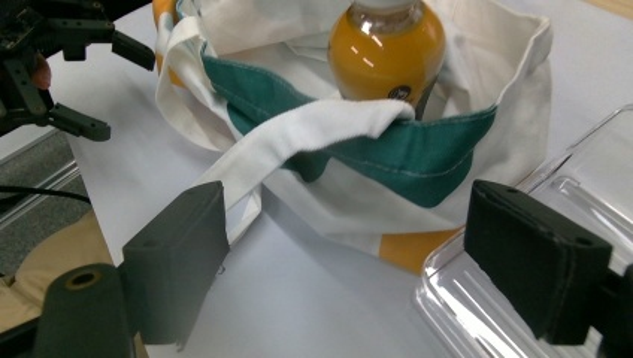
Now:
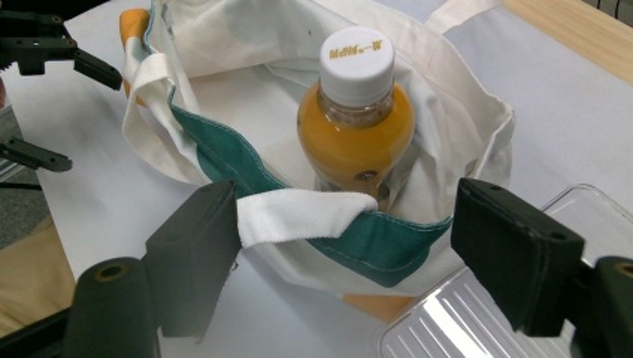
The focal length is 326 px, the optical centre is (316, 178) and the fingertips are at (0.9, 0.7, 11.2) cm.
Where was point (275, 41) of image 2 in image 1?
[298, 15]
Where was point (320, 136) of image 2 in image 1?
[351, 54]
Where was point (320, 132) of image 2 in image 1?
[351, 48]
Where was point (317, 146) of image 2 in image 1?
[349, 68]
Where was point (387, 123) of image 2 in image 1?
[418, 32]
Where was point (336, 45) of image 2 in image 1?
out of view
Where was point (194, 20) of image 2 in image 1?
[221, 0]
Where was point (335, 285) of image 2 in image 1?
[371, 224]
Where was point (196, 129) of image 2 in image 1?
[227, 77]
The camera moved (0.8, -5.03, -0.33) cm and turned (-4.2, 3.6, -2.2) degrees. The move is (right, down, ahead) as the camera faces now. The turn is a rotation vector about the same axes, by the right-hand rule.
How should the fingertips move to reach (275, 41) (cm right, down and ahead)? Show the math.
Match in image 1: (298, 15)
Lens distortion: small
Corrected for the turn = (298, 15) rotated by (4.2, -3.6, 2.2) degrees = (283, -18)
Disparity in y = -18 - 41 = -59 px
Pixels from centre = -18 - 178 = -196 px
Depth = (focal length · move down - pixels from centre · move ahead) / disparity = (326 · (-5.03) - (-196) · (-0.33)) / (-59) = (-1639.78 - 64.68) / (-59) = -1704.46 / (-59) = 28.9 cm
Right of the camera = (x - centre x) · depth / focal length = (275 - 316) · 28.9 / 326 = -3.6 cm
Down from the camera = (y - centre y) · depth / focal length = (41 - 178) · 28.9 / 326 = -12.1 cm
From the fingertips = (right, down, depth) - fingertips = (-3.6, -12.1, 28.9) - (0.9, 0.7, 11.2) = (-4.5, -12.8, 17.7) cm
Would the fingertips close on that exact spot? no
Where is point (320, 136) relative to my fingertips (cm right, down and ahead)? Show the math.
Match in image 1: (351, 54)
Lens distortion: small
Corrected for the turn = (351, 54) rotated by (4.2, -3.6, 2.2) degrees = (336, 28)
Disparity in y = 28 - 136 = -108 px
Pixels from centre = 28 - 178 = -150 px
Depth = (focal length · move down - pixels from centre · move ahead) / disparity = (326 · (-5.03) - (-150) · (-0.33)) / (-108) = (-1639.78 - 49.5) / (-108) = -1689.28 / (-108) = 15.6 cm
Right of the camera = (x - centre x) · depth / focal length = (320 - 316) · 15.6 / 326 = 0.2 cm
Down from the camera = (y - centre y) · depth / focal length = (136 - 178) · 15.6 / 326 = -2.0 cm
From the fingertips = (right, down, depth) - fingertips = (0.2, -2.0, 15.6) - (0.9, 0.7, 11.2) = (-0.7, -2.7, 4.4) cm
Would the fingertips close on that exact spot? no
